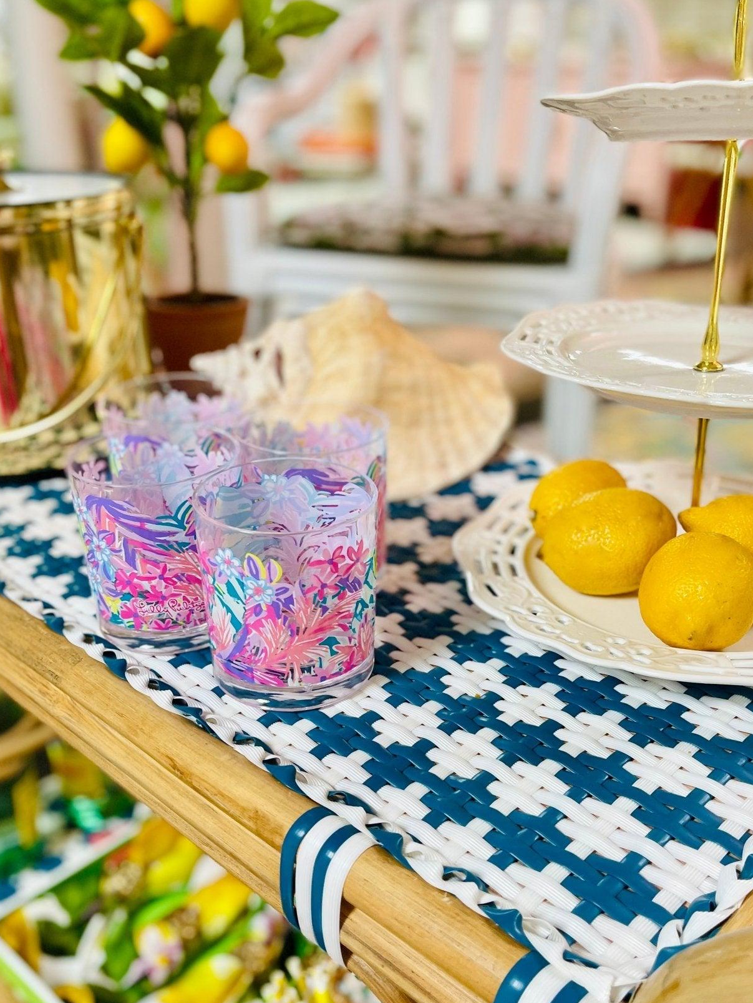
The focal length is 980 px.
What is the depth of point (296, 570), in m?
0.55
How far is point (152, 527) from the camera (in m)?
0.60
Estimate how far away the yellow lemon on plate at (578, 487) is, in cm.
67.1
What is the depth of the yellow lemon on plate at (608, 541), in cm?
60.7
